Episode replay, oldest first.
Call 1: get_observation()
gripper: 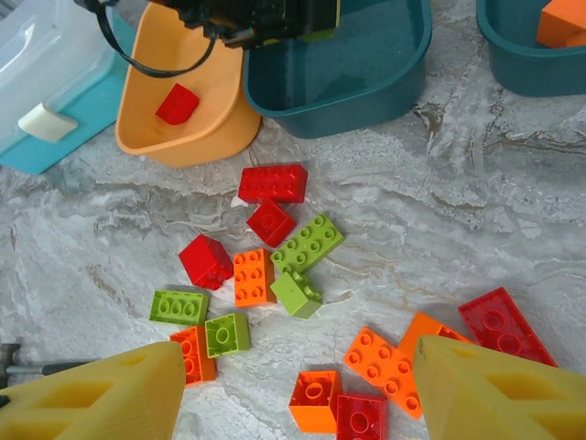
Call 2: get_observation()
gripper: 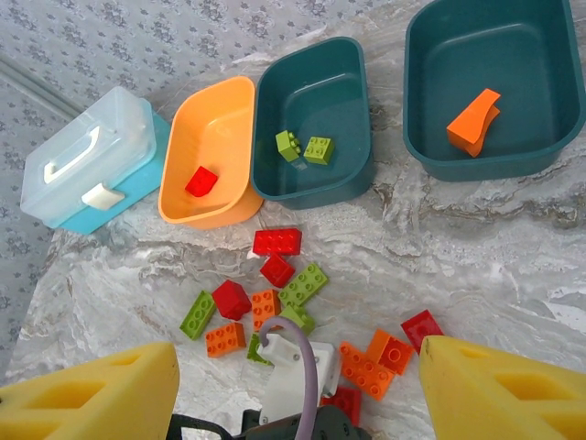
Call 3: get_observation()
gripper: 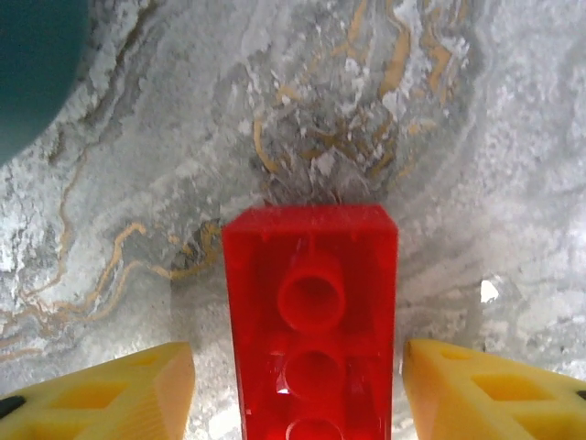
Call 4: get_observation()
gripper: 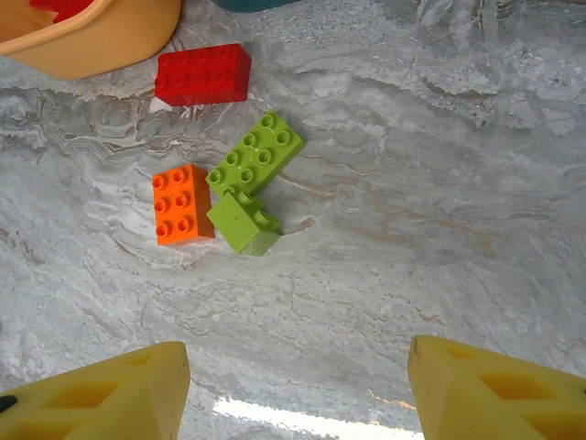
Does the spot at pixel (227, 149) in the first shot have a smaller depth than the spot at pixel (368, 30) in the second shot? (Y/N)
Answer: Y
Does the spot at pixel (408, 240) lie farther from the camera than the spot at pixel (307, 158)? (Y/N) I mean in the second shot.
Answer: N
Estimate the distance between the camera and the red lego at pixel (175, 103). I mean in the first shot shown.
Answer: around 0.424 m
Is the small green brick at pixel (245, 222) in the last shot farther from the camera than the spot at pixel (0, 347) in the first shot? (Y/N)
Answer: N
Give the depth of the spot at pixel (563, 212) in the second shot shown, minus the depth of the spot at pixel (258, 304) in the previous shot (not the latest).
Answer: 0.283 m
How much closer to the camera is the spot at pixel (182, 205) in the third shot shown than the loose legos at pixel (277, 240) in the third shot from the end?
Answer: 0.387 m
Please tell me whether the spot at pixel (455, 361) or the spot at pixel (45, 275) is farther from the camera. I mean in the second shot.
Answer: the spot at pixel (45, 275)
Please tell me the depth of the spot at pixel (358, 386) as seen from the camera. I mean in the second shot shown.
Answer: around 0.376 m
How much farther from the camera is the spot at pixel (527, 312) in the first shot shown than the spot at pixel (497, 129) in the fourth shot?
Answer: 0.049 m
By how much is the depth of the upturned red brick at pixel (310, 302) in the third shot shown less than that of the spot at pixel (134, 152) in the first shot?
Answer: 0.296 m
